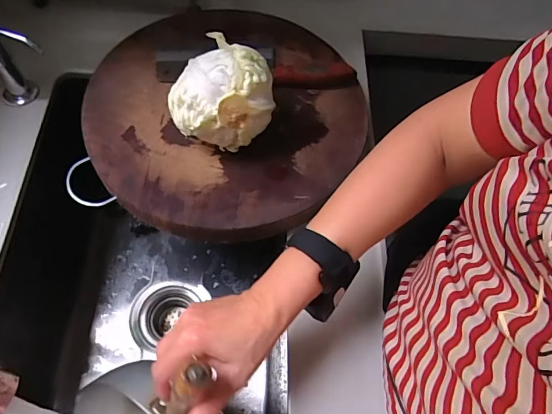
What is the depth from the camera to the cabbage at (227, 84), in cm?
47.7
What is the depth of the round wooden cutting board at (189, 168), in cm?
55.2
